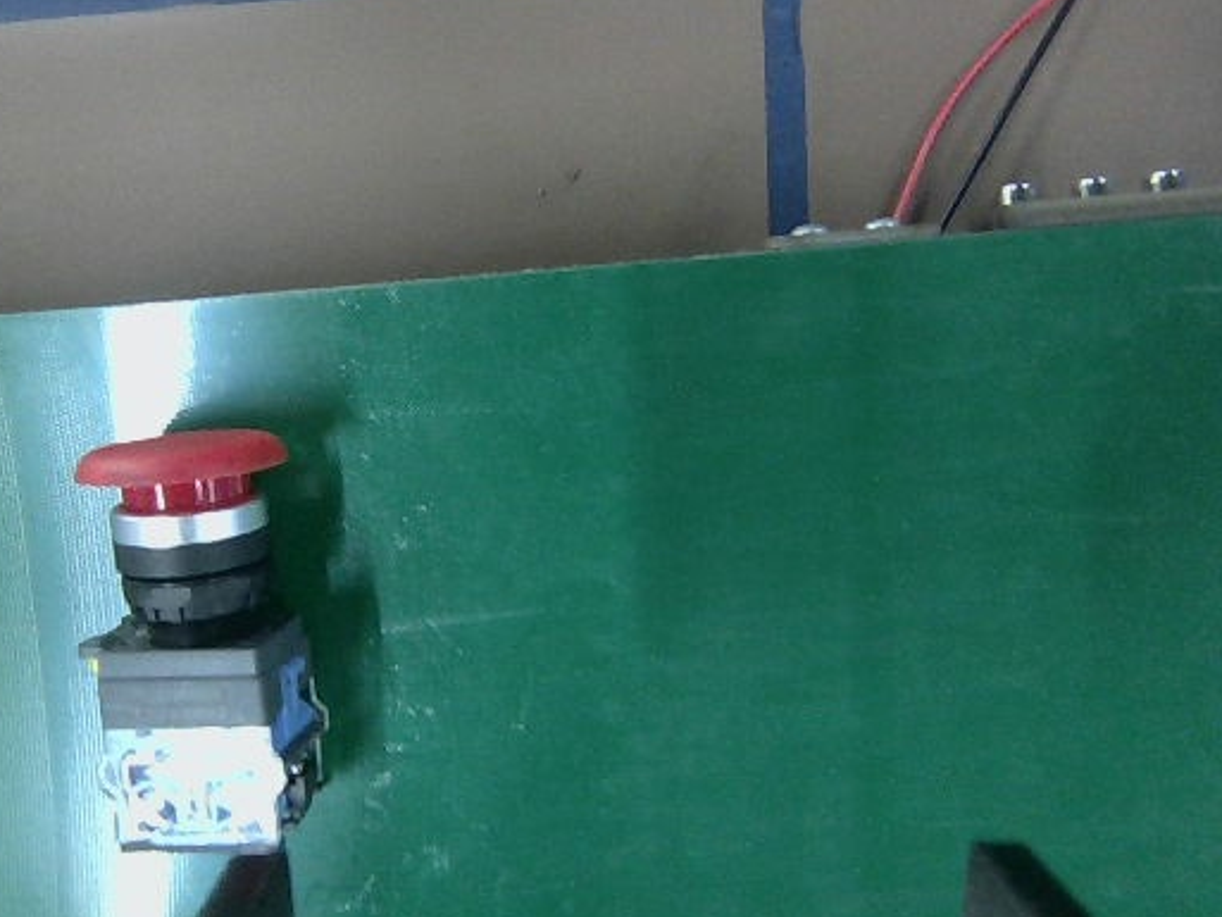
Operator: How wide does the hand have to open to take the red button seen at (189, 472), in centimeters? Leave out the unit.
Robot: 1.6
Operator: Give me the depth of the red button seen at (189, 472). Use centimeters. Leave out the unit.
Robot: 21.3
